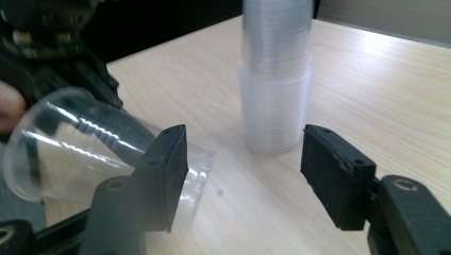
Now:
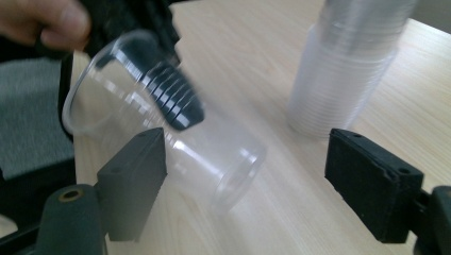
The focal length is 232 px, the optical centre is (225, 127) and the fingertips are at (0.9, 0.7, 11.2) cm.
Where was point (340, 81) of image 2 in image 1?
[276, 102]
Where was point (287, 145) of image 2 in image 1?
[248, 167]
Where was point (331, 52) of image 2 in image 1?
[260, 81]
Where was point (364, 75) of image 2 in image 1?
[294, 93]
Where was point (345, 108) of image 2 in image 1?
[290, 123]
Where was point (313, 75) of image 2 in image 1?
[253, 102]
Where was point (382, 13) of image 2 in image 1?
[286, 42]
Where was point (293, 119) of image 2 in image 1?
[249, 142]
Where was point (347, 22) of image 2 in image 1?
[264, 55]
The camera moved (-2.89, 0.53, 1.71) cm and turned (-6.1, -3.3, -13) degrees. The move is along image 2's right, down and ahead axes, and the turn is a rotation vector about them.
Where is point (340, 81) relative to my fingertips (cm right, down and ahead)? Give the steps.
Same point in image 1: (276, 102)
Lens distortion: small
Without the rotation = (276, 102) rotated by (6.1, 3.3, 13) degrees = (298, 90)
Shift in x = 298 - 340 = -42 px
Pixels from centre = 298 - 225 = 73 px
Depth = (focal length * move right - pixels from centre * move ahead) / shift = (232 * (-2.89) - 73 * 1.71) / (-42) = (-670.48 - 124.83) / (-42) = -795.31 / (-42) = 18.9 cm
Right of the camera = (x - centre x) * depth / focal length = (340 - 225) * 18.9 / 232 = 9.4 cm
Down from the camera = (y - centre y) * depth / focal length = (81 - 127) * 18.9 / 232 = -3.7 cm
Offset = (right, down, depth) - fingertips = (9.4, -3.7, 18.9) - (0.9, 0.7, 11.2) = (8.5, -4.4, 7.7) cm
Between the fingers? no
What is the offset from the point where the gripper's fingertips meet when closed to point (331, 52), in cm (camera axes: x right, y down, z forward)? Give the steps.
Same point in image 1: (260, 81)
Lens distortion: small
Without the rotation = (260, 81) rotated by (6.1, 3.3, 13) degrees = (287, 65)
Shift in x = 287 - 331 = -44 px
Pixels from centre = 287 - 225 = 62 px
Depth = (focal length * move right - pixels from centre * move ahead) / shift = (232 * (-2.89) - 62 * 1.71) / (-44) = (-670.48 - 106.02) / (-44) = -776.5 / (-44) = 17.6 cm
Right of the camera = (x - centre x) * depth / focal length = (331 - 225) * 17.6 / 232 = 8.0 cm
Down from the camera = (y - centre y) * depth / focal length = (52 - 127) * 17.6 / 232 = -5.7 cm
Offset = (right, down, depth) - fingertips = (8.0, -5.7, 17.6) - (0.9, 0.7, 11.2) = (7.1, -6.4, 6.4) cm
Between the fingers? no
